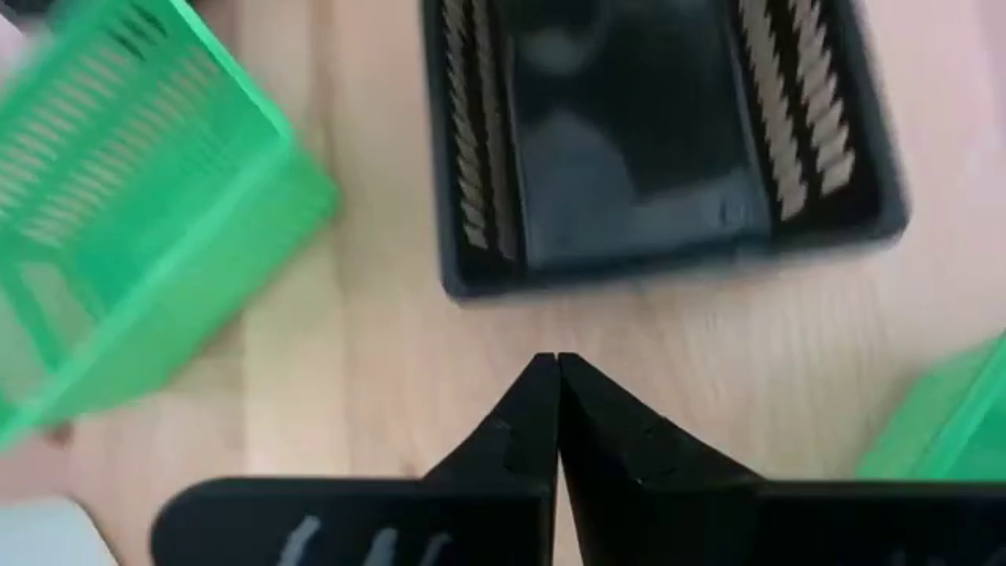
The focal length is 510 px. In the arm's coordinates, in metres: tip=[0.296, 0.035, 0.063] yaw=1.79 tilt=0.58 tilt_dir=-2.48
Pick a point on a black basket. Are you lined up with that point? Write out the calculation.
Black basket: pixel (662, 142)
Going straight down, the gripper lands at: (589, 371)
Offset right in the image ≈ 0.027 m
Offset up in the image ≈ 0.075 m
Image right, in the arm's axes = (cos(yaw), sin(yaw)) = (cos(1.79), sin(1.79)) = (-0.217, 0.976)
Image up, in the arm's axes = (-sin(yaw), cos(yaw)) = (-0.976, -0.217)
Move = offset right × image right + offset up × image up = 0.027 × (-0.217, 0.976) + 0.075 × (-0.976, -0.217) = (-0.079, 0.010) m
Goal = tip + move = (0.296, 0.035) + (-0.079, 0.010) = (0.217, 0.045) m
Distance to move = √((-0.079)² + 0.010²) = 0.080 m
Lined up (within 0.02 m)? 0.080 ≥ 0.02, so no
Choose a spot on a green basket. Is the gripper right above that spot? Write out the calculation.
Green basket: pixel (165, 191)
Going straight down, the gripper lands at: (589, 371)
Offset right in the image ≈ -0.183 m
Offset up in the image ≈ 0.078 m
Image right, in the arm's axes = (cos(yaw), sin(yaw)) = (cos(1.79), sin(1.79)) = (-0.217, 0.976)
Image up, in the arm's axes = (-sin(yaw), cos(yaw)) = (-0.976, -0.217)
Move = offset right × image right + offset up × image up = -0.183 × (-0.217, 0.976) + 0.078 × (-0.976, -0.217) = (-0.036, -0.196) m
Goal = tip + move = (0.296, 0.035) + (-0.036, -0.196) = (0.260, -0.161) m
Distance to move = √((-0.036)² + (-0.196)²) = 0.199 m
Lined up (within 0.02 m)? 0.199 ≥ 0.02, so no
